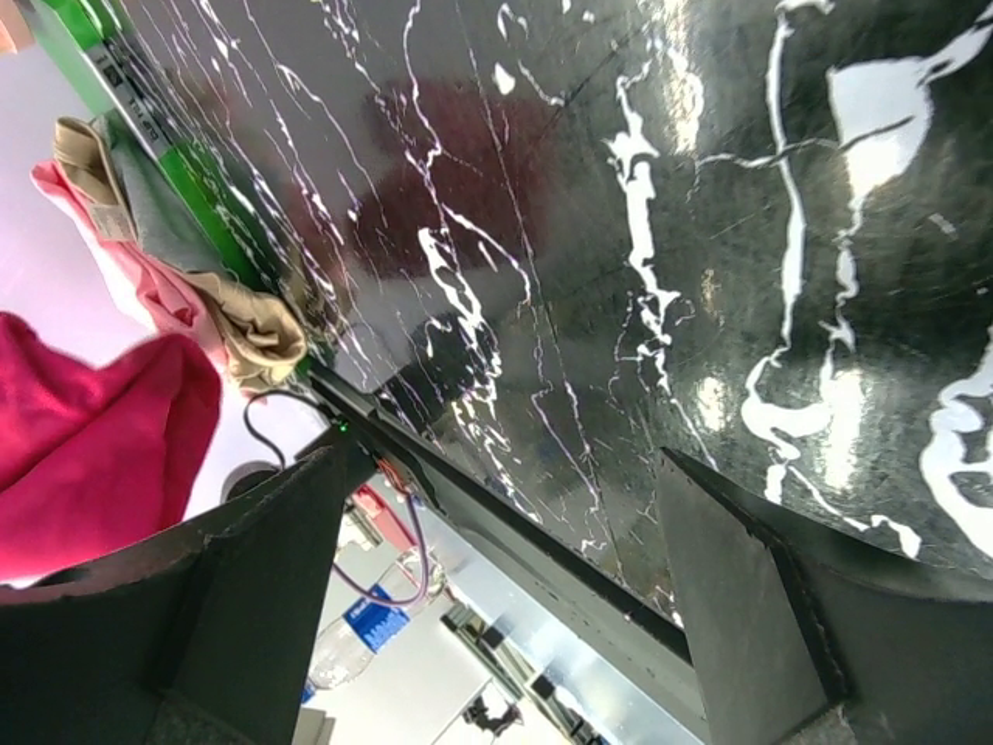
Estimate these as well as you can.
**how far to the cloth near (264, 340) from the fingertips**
0.415 m

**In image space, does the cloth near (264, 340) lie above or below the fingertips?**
above

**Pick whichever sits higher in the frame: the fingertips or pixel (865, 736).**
the fingertips

